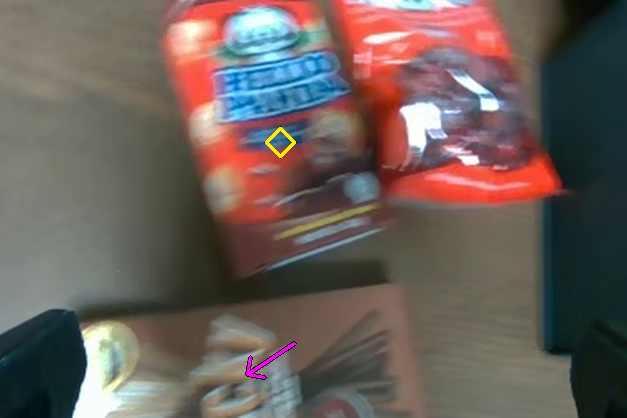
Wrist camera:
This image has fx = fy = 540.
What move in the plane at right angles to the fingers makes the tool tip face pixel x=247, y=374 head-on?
left: 3.1 cm / down: 10.6 cm
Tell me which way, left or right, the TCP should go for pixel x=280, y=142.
left
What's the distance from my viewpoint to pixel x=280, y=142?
23.9 cm
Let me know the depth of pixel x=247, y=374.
21.9 cm
